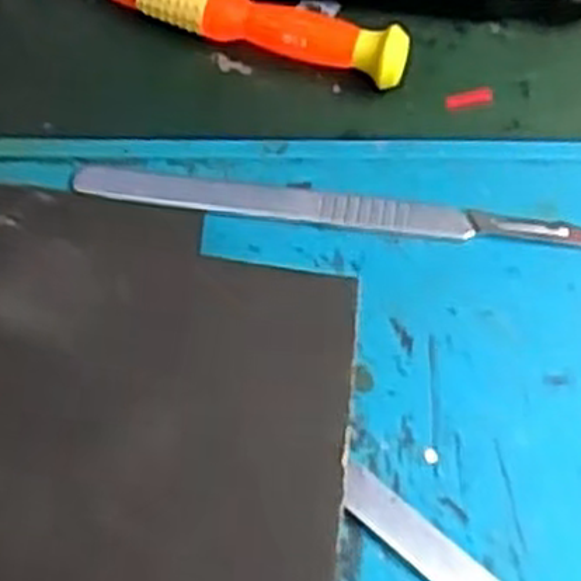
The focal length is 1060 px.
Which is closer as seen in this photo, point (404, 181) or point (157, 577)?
point (157, 577)

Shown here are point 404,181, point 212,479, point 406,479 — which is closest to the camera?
point 212,479

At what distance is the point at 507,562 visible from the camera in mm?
226

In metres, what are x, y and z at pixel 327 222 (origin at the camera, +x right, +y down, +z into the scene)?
(0.009, -0.017, 0.256)

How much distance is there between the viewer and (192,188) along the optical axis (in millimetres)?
261

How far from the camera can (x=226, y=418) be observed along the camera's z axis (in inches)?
8.30

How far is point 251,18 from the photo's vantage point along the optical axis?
0.907 ft

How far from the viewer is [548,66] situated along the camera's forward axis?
28.5 centimetres

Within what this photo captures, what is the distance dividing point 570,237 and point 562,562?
0.075 meters

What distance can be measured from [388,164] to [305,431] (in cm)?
8.4

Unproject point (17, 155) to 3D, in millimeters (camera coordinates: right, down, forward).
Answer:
(-70, -34, 266)

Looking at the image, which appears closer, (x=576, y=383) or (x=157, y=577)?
(x=157, y=577)

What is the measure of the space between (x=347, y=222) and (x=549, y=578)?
0.089 metres

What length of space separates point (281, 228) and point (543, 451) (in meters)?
0.077

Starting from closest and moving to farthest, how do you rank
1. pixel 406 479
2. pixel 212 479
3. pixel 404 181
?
pixel 212 479
pixel 406 479
pixel 404 181

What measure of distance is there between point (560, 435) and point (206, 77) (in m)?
0.128

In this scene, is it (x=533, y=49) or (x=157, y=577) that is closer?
(x=157, y=577)

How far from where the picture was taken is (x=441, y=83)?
0.280 m

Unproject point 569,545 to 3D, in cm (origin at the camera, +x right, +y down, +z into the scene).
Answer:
(5.7, 5.1, 22.8)

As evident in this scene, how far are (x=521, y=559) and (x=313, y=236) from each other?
0.084 m

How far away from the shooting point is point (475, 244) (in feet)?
0.840

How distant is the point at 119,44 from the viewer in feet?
0.943

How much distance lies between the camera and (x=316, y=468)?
0.209 metres
